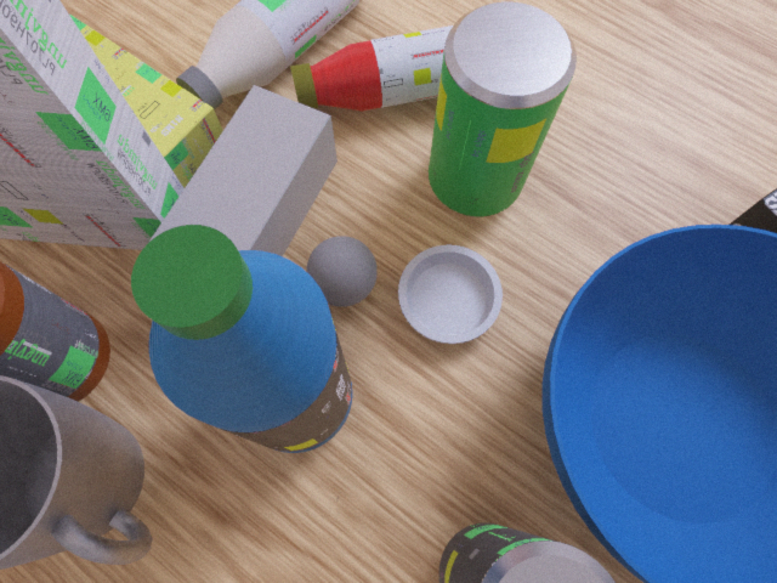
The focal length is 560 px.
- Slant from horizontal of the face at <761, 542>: 37°
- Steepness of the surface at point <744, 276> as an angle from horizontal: 63°
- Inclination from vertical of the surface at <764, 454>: 90°
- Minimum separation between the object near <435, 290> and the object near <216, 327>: 2 in
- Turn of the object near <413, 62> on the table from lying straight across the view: 13°
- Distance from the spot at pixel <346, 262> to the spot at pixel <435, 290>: 3 in
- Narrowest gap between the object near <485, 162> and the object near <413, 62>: 1 in
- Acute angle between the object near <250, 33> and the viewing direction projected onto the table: 39°
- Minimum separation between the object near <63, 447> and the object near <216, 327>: 2 in
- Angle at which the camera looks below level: 70°
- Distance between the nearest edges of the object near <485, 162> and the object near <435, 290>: 1 in
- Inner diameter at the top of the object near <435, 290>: 2 in
